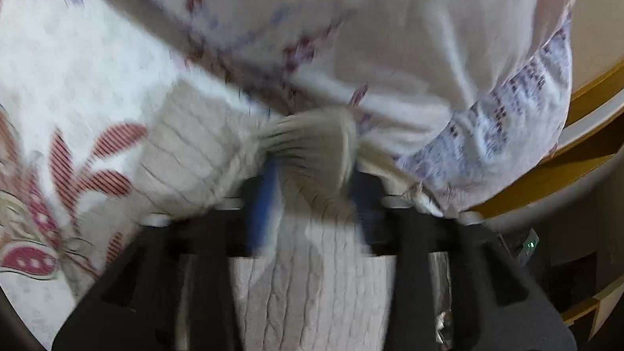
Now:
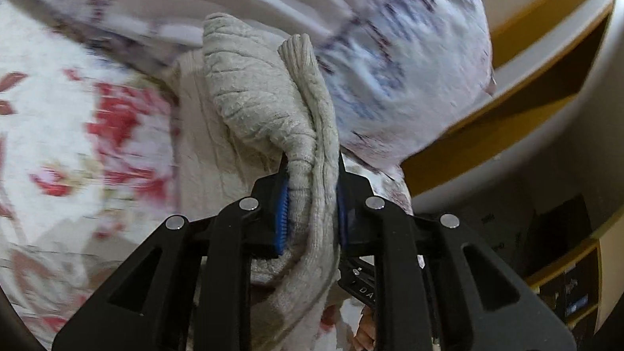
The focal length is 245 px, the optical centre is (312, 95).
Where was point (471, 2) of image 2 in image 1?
[566, 81]
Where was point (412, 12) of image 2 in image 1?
[528, 89]
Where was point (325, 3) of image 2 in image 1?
[487, 85]
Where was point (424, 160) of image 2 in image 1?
hidden
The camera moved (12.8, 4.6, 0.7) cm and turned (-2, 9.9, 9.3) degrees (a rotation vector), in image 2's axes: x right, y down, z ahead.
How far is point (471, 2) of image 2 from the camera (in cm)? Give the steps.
Match in image 1: (566, 81)
Lens distortion: too large to triangulate
Estimated depth ≈ 30.4 cm
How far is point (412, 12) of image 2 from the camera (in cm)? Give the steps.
Match in image 1: (528, 89)
Lens distortion: too large to triangulate
Estimated depth ≈ 29.8 cm
